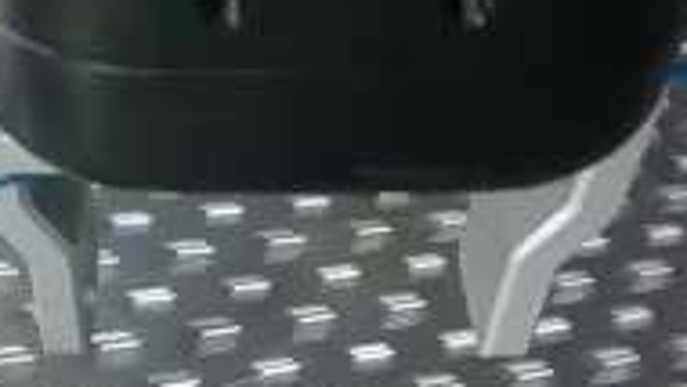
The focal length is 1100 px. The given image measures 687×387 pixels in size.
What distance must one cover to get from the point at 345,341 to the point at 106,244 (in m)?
0.05

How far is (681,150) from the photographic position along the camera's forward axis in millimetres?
283

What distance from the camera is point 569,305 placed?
23.8 centimetres

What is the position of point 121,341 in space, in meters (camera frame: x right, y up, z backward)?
(-0.041, -0.028, -0.201)

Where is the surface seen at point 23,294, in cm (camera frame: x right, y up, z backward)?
(-6.0, -1.9, -20.2)

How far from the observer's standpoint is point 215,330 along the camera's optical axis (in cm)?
20.9

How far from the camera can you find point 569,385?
0.731ft

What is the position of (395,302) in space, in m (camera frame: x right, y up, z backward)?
(0.011, -0.022, -0.226)

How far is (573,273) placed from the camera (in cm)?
24.5

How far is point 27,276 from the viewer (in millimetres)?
205

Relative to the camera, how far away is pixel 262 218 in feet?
0.76

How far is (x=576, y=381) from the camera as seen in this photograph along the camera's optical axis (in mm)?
224

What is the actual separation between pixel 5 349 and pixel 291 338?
0.06 metres

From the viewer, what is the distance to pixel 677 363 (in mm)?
235
